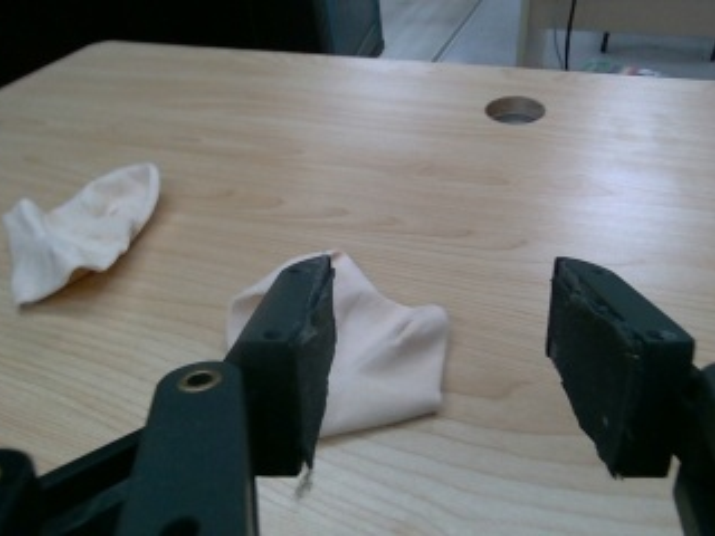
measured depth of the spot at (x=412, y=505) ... 19 centimeters.
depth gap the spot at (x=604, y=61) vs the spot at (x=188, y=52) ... 117 centimeters.
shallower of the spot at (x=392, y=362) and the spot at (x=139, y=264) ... The spot at (x=392, y=362).
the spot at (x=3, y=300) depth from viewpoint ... 31 centimeters.
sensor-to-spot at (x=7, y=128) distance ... 49 centimeters.
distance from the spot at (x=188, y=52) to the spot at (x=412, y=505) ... 57 centimeters.
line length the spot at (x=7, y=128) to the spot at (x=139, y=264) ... 29 centimeters.
